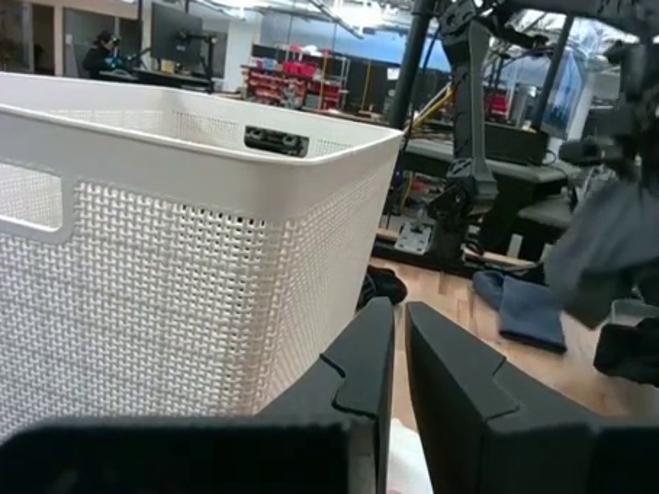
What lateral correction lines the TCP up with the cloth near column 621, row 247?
25.6 cm to the right
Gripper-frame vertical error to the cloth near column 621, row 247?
11.6 cm down
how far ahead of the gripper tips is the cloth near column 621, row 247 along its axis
34.3 cm
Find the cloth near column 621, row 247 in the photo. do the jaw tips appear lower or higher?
lower
